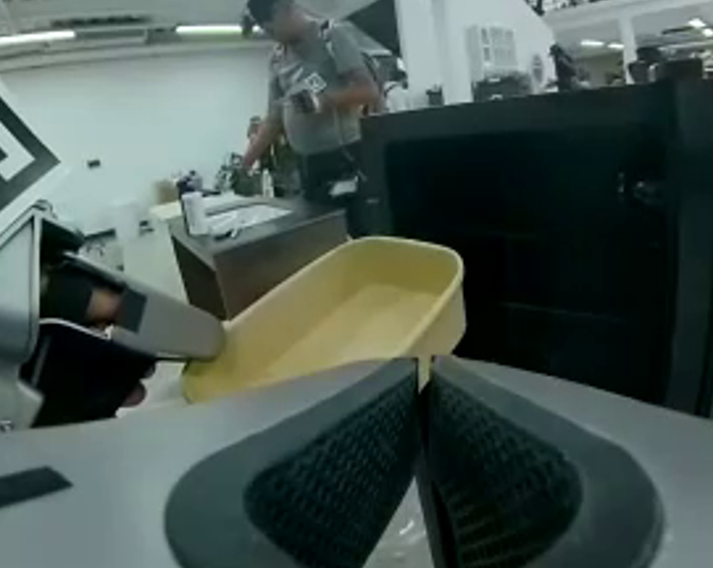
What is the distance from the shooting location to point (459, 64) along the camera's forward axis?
139.94 inches

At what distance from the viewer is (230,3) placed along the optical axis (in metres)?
4.017

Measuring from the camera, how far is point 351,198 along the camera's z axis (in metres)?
1.537

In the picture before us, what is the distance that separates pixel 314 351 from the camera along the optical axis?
0.284m

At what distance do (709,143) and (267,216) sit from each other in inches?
54.91

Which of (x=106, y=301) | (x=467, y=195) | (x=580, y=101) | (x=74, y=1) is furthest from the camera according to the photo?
(x=74, y=1)

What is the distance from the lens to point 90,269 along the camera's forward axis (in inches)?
7.07

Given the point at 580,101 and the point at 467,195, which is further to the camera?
the point at 467,195

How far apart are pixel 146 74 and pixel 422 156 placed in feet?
18.870

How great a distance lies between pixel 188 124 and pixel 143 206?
1.281 meters

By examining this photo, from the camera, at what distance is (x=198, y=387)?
0.761ft

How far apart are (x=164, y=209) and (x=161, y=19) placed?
9.382ft

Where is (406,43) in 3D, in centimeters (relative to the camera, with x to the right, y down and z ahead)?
(53.2, -281.2, 408.7)

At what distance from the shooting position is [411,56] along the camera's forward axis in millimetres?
4119

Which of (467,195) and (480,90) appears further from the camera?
(480,90)

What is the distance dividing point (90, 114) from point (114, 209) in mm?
1292

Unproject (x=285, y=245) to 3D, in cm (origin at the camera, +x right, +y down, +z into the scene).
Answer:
(-22.8, -11.6, 128.9)

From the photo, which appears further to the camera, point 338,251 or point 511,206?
point 511,206

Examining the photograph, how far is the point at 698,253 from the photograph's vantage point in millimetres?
234

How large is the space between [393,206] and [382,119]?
110 millimetres

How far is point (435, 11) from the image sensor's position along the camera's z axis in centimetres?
336.0

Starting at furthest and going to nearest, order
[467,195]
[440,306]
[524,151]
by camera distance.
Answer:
1. [467,195]
2. [524,151]
3. [440,306]

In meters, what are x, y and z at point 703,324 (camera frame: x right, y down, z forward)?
(0.264, 0.049, 0.250)
